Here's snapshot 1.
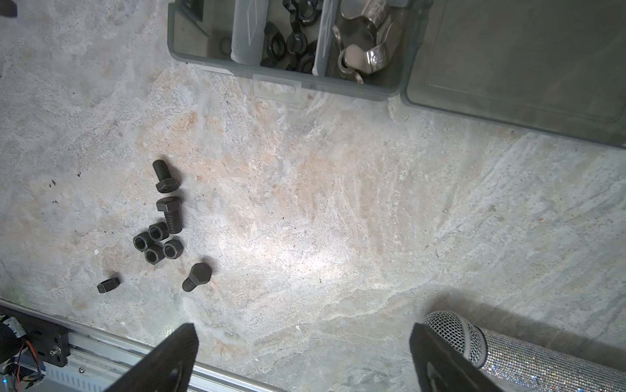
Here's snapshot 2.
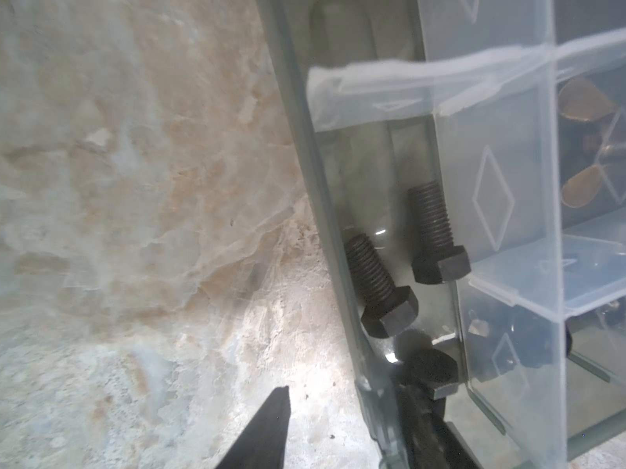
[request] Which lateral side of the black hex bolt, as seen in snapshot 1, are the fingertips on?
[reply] Right.
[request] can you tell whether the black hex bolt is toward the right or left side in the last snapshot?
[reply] Right.
